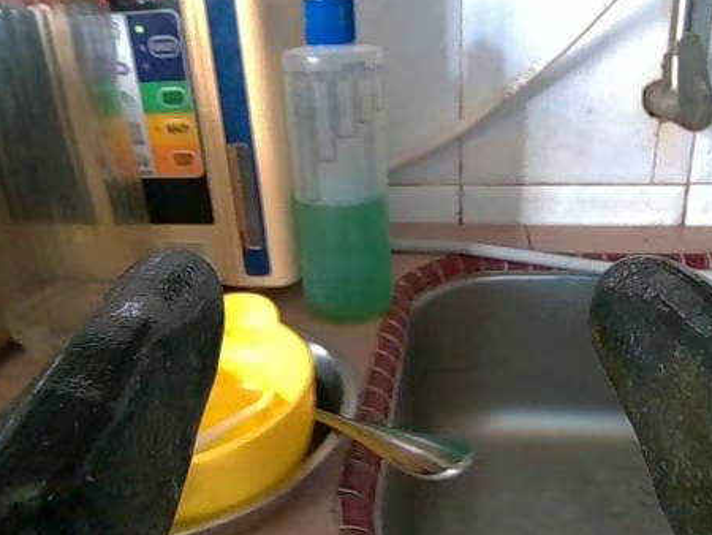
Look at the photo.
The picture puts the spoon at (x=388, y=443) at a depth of 241 mm.
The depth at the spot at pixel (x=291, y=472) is 253 mm.
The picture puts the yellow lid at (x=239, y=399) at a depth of 273 mm.
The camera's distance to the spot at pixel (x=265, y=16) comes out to 363 mm.
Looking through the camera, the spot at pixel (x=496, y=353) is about 509 mm away.
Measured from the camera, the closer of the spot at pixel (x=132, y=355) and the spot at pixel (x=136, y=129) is the spot at pixel (x=132, y=355).
